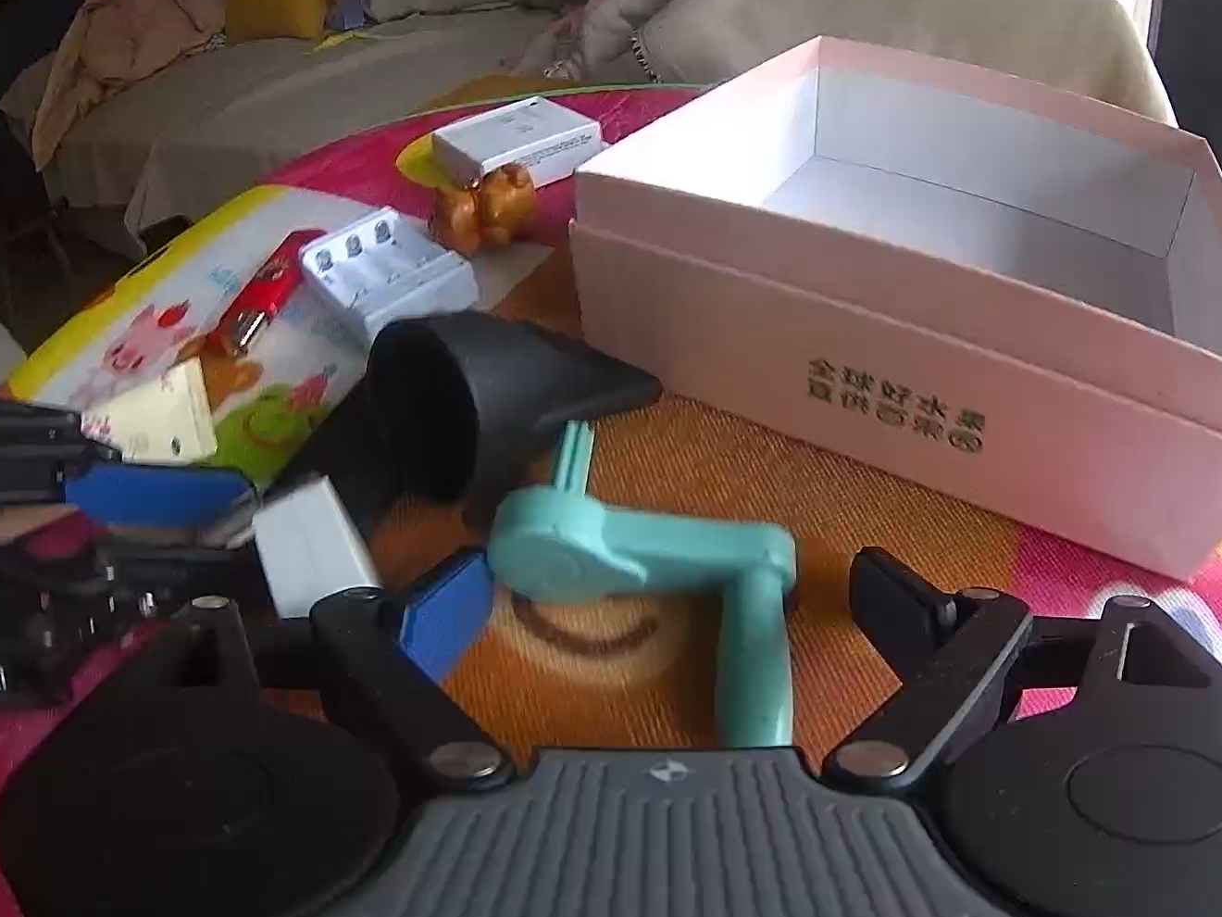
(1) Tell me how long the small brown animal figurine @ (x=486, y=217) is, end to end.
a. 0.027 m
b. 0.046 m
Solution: b.
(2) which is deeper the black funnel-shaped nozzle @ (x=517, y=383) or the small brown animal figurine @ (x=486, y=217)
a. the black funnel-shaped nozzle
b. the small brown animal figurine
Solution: b.
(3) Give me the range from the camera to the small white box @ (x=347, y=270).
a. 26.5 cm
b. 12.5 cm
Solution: a.
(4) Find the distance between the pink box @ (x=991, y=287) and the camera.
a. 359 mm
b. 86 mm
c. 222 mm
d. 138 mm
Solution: d.
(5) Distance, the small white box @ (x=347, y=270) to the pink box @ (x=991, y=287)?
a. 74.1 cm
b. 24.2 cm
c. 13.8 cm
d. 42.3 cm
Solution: b.
